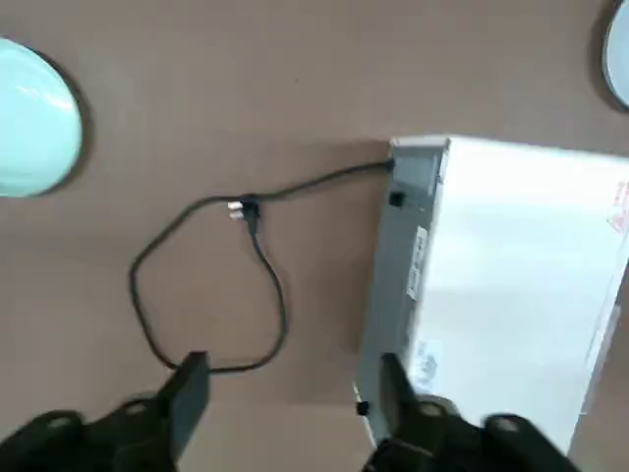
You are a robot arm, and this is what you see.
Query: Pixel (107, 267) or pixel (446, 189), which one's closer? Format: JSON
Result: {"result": "pixel (446, 189)"}
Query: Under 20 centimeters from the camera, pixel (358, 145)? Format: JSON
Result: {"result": false}
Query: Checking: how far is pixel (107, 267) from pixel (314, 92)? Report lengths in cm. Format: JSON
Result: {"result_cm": 37.1}
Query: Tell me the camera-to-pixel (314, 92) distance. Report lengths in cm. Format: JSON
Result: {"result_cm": 49.1}
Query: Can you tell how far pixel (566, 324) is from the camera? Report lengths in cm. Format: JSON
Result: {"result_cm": 37.3}
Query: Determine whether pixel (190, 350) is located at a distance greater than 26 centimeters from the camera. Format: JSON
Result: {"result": true}
